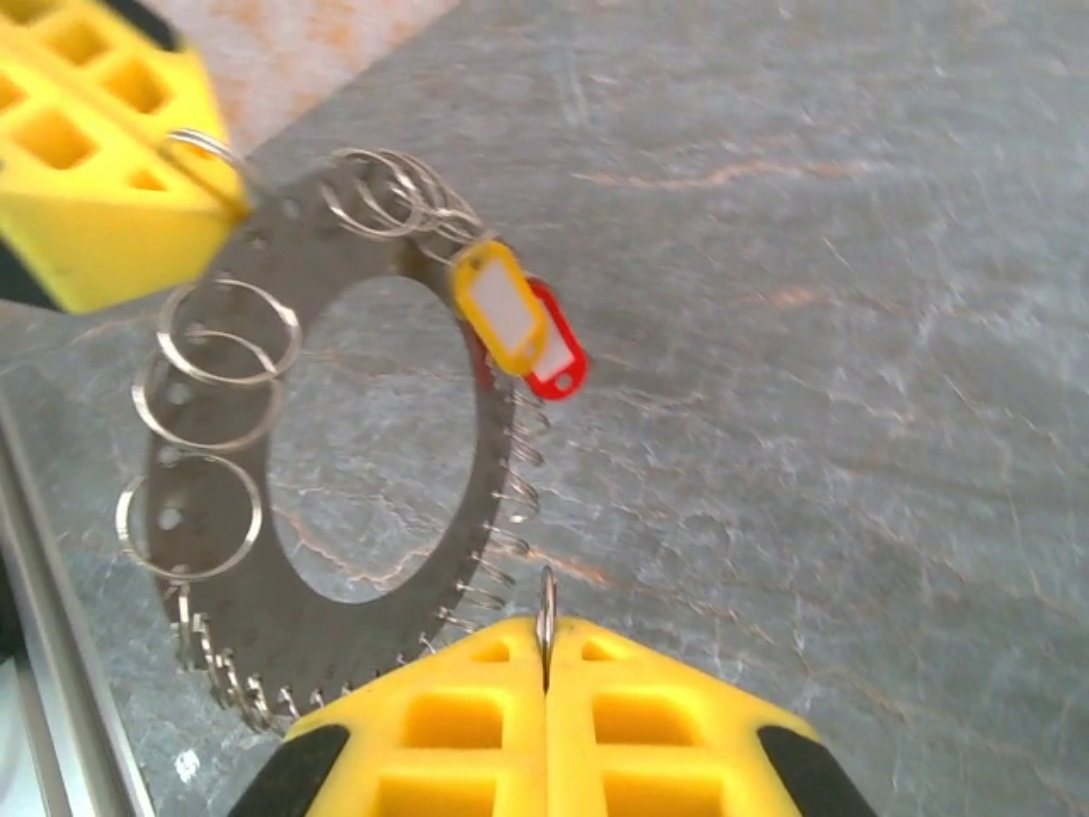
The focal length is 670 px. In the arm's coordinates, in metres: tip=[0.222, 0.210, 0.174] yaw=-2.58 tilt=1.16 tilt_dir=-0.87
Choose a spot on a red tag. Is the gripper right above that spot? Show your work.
Red tag: pixel (557, 375)
Spot straight below the gripper: (708, 815)
Error right in the picture ≈ -0.017 m
Error up in the picture ≈ 0.108 m
Picture right, in the arm's axes = (cos(yaw), sin(yaw)) = (cos(-2.58), sin(-2.58)) = (-0.846, -0.533)
Picture up, in the arm's axes = (-sin(yaw), cos(yaw)) = (0.533, -0.846)
Move = error right · picture right + error up · picture up = -0.017 · (-0.846, -0.533) + 0.108 · (0.533, -0.846) = (0.072, -0.082) m
Goal = tip + move = (0.222, 0.210) + (0.072, -0.082) = (0.294, 0.128) m
Length of the move = √(0.072² + (-0.082)²) = 0.109 m
Lined up (within 0.02 m)? 0.109 ≥ 0.02, so no
